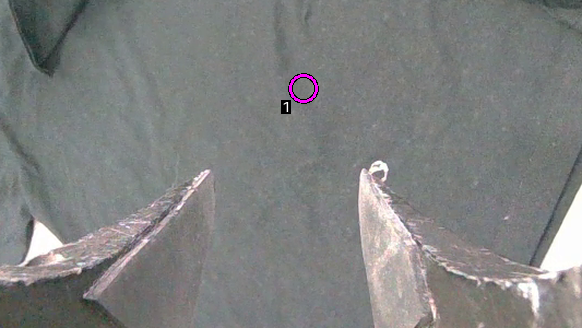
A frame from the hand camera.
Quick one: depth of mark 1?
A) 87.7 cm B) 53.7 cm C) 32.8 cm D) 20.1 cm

C

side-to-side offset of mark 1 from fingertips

right 0.6 cm

